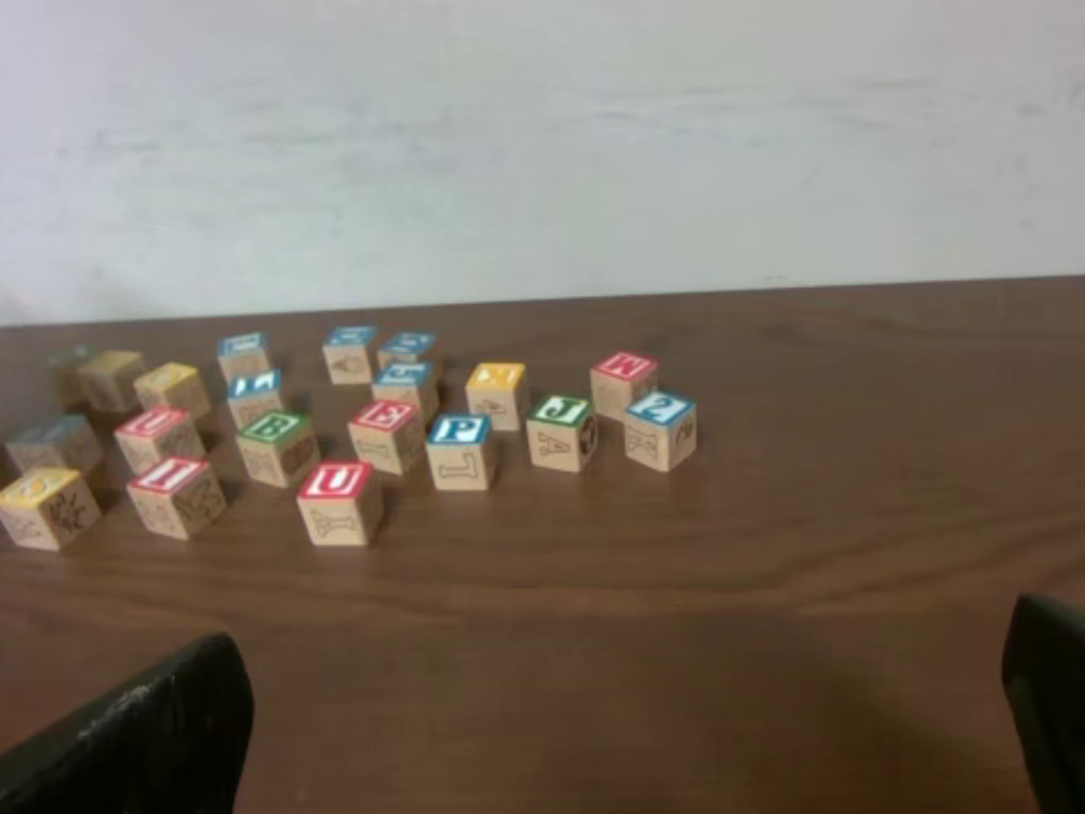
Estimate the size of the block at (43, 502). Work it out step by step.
True size ≈ 4.3 cm
Edges: (25, 473), (68, 541)
Apparent size = √((68 − 25)² + (541 − 473)²) = 80 px
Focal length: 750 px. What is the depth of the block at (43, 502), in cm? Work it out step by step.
Depth = focal length × true size ÷ apparent size = 750 × 4.3 ÷ 80 = 40.3 cm
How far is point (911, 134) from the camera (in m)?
0.552
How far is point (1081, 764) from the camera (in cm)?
8.0
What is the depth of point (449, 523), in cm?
38.4
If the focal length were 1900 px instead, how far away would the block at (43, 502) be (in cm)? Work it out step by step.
Depth = focal length × true size ÷ apparent size = 1900 × 4.3 ÷ 80 = 102.1 cm
